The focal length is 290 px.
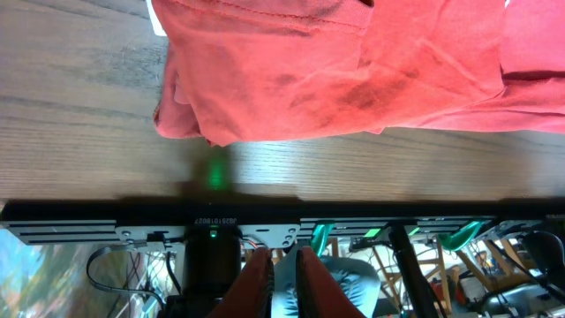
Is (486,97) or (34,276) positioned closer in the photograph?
(486,97)

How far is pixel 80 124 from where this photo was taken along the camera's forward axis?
0.216m

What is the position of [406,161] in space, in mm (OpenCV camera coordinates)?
(130, 2, 306)

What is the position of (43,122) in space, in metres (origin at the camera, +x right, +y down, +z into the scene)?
(-0.179, -0.028, 0.211)

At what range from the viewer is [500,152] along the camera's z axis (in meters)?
0.314

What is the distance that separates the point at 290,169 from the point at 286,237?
105 mm

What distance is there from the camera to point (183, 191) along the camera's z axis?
30.2 cm

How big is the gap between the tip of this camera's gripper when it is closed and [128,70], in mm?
164

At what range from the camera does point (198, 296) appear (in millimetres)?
289

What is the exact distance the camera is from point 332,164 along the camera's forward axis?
0.296 metres

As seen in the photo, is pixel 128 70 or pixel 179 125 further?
pixel 179 125

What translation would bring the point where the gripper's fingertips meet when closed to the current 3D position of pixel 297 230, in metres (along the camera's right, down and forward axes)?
(0.016, 0.051, 0.250)

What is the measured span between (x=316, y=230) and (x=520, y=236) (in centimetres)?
34.3

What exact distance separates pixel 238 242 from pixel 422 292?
0.225 m

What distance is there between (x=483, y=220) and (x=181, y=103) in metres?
0.438

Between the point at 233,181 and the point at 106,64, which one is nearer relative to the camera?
the point at 106,64

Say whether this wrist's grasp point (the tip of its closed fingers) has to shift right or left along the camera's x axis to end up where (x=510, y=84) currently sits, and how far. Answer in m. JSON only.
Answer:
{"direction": "right", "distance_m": 0.174}

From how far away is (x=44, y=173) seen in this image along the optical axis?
0.254 m

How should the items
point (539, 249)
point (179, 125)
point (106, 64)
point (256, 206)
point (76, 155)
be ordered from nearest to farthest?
point (106, 64) < point (179, 125) < point (76, 155) < point (256, 206) < point (539, 249)

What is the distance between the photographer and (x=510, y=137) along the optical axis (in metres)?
0.294

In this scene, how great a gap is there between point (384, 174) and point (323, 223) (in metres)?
0.096

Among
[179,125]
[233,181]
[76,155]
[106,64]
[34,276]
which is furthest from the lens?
[34,276]

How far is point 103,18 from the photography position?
16.0 centimetres

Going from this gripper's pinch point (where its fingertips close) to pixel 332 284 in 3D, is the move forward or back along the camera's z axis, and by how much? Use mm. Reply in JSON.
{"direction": "back", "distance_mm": 28}

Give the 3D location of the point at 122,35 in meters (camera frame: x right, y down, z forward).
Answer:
(-0.096, -0.073, 0.168)

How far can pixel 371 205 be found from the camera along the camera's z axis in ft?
1.229
